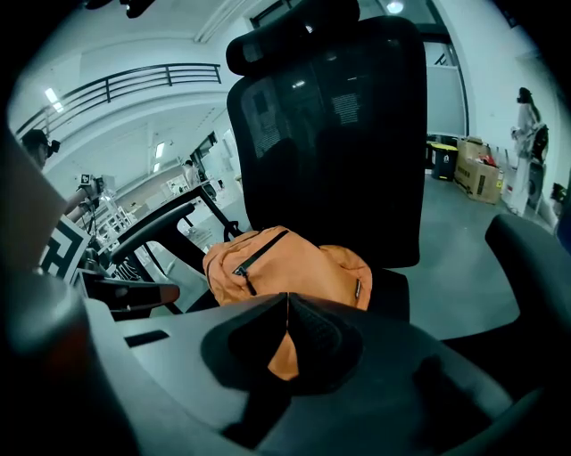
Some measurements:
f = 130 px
**Calculate the distance from point <189, 272> to point <244, 280>. Answer in centimetres. Round it.**
153

**Point <244, 280> vs point <221, 213>: is the first one farther from the camera? Answer yes or no.**
no

**the depth at point <262, 292>? Answer in centimetres. Round it.**
20

**Camera-to-point <189, 272> range? Answer in centimetres. Round it.**
127

**I want to know how far point <189, 273> is from the camera. Answer in centimetres. Round it.**
126

**What depth would a depth sensor at the camera report for point <189, 284>? Answer in centimetres. Round it.**
110

